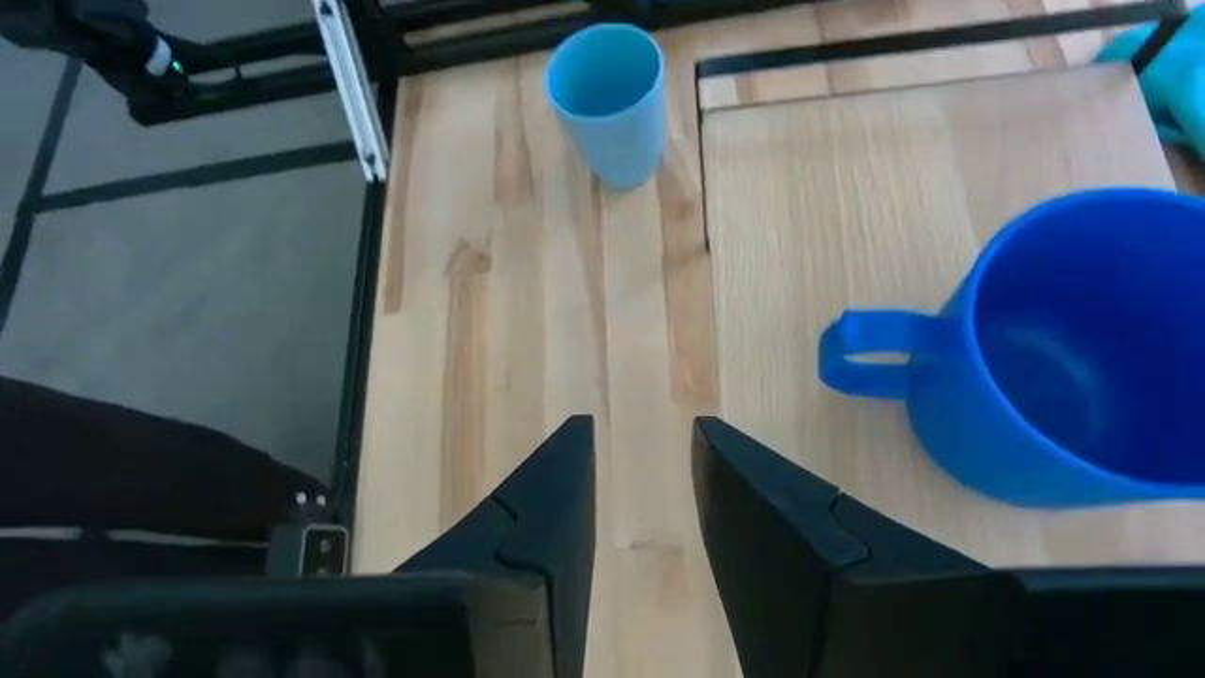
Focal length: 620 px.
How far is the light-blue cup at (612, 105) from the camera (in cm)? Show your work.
Physical size ≈ 7.4 cm
Edges: (555, 108), (664, 104)
Size in pixels = √((664 - 555)² + (108 - 104)²) = 109 px
Depth = focal length · physical size / size in pixels = 620 · 7.4 / 109 = 42.1 cm
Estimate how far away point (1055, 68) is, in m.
0.289
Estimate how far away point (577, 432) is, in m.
0.096
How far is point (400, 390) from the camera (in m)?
0.464
